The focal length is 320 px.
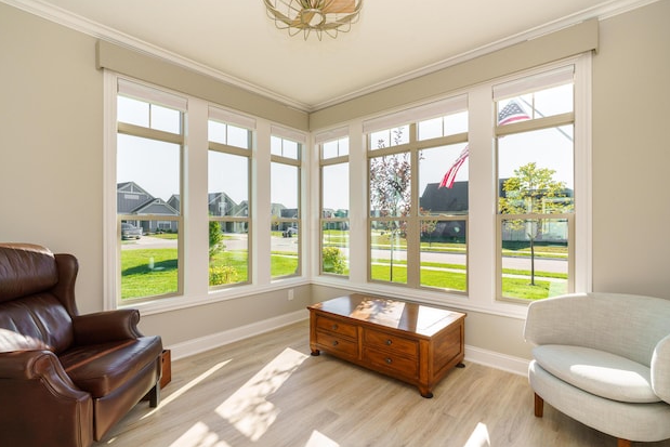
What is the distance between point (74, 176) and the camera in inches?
102

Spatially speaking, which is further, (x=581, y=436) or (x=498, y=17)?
(x=498, y=17)

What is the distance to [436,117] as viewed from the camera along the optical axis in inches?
131

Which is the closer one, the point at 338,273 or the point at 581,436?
the point at 581,436

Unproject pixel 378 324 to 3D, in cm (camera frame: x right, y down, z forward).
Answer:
(36, 84, 269)

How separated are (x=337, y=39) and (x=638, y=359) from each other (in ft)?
10.3

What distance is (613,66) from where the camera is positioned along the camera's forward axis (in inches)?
95.1

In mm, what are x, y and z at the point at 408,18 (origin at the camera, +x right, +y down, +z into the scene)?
(578, -1606, 2506)

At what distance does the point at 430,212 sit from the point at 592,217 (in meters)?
1.37

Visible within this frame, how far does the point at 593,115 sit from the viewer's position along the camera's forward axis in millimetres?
2489

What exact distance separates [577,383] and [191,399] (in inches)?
98.8

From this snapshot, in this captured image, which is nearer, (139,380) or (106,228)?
(139,380)

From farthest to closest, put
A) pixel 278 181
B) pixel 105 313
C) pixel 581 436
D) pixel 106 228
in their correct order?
pixel 278 181 > pixel 106 228 > pixel 105 313 > pixel 581 436

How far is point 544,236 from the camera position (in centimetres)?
278

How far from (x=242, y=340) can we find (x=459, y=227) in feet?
8.63

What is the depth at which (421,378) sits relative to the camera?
2.42 m

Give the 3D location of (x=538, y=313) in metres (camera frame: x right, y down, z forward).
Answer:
(1.46, 0.64, 2.31)

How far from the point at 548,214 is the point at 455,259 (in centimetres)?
92

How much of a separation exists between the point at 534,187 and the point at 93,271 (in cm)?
382

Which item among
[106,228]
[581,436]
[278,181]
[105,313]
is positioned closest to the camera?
[581,436]

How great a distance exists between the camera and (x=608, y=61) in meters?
2.43

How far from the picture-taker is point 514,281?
293 centimetres

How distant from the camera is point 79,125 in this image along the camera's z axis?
260 centimetres
